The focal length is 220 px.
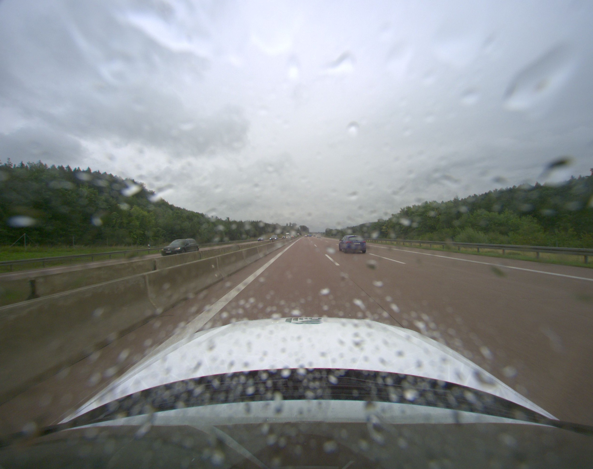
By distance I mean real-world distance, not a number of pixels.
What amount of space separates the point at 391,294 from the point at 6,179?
44621 millimetres

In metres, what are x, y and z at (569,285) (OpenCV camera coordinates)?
(7.52, 1.45, 6.20)

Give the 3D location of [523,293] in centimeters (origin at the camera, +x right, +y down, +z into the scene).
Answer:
(559, 148, 555)

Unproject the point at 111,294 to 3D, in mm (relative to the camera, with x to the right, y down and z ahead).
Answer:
(-3022, 972, 3549)

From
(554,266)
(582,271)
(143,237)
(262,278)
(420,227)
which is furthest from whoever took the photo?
(420,227)

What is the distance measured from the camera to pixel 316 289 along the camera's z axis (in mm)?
6093

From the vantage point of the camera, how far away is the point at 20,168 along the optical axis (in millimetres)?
31079

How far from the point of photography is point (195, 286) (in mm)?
5933

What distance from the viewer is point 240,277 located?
797 centimetres

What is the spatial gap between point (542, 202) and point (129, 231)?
90.2 m

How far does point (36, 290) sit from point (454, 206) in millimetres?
78102

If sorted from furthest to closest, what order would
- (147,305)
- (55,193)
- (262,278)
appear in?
(55,193) → (262,278) → (147,305)

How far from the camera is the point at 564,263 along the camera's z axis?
34.0 ft

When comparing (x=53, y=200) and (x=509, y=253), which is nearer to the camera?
(x=509, y=253)

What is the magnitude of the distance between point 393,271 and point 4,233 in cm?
4212

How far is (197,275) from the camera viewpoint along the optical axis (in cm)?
632

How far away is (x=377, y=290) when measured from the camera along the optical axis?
19.5 ft

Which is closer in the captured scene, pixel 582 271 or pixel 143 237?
pixel 582 271

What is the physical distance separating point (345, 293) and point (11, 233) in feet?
133

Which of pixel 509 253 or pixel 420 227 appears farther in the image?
pixel 420 227

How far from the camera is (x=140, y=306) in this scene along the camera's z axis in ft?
13.3

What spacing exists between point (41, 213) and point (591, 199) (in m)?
85.1

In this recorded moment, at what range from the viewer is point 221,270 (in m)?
8.01
